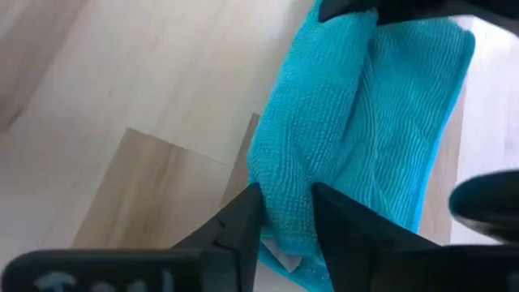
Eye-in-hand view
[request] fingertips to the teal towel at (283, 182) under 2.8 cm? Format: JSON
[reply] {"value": true}
